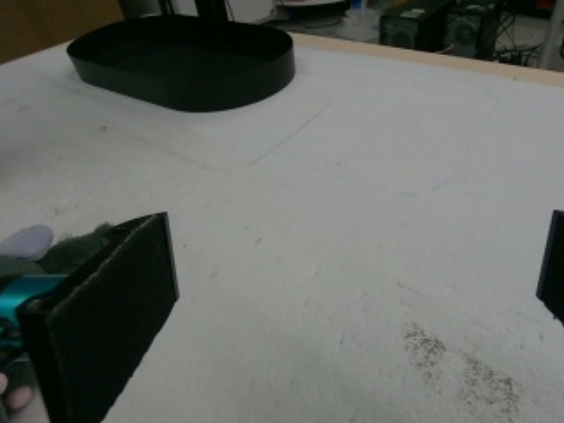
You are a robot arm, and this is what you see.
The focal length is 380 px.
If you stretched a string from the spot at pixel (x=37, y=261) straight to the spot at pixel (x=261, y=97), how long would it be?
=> Roughly 24.1 centimeters.
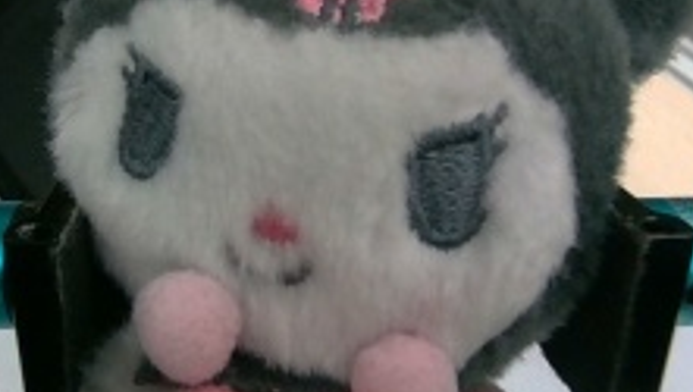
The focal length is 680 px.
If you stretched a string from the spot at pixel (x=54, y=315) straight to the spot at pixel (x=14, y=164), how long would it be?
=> Roughly 29.4 centimeters.
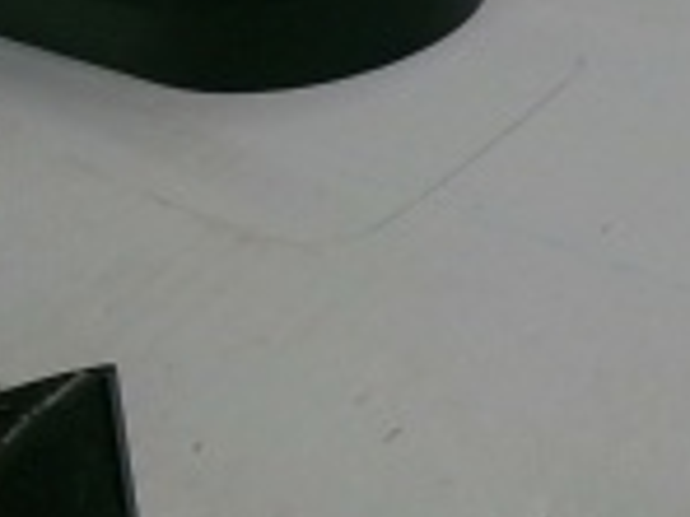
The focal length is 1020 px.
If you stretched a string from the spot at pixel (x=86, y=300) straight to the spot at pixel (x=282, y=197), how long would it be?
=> Roughly 6.3 centimeters.
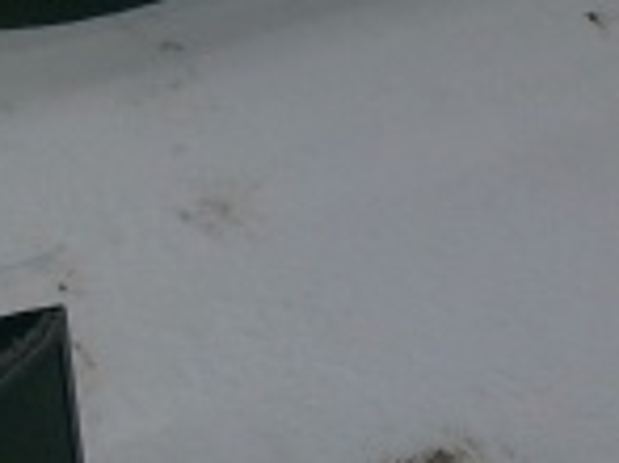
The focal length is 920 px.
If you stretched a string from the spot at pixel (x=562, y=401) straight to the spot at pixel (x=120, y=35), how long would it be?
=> Roughly 13.7 centimeters.
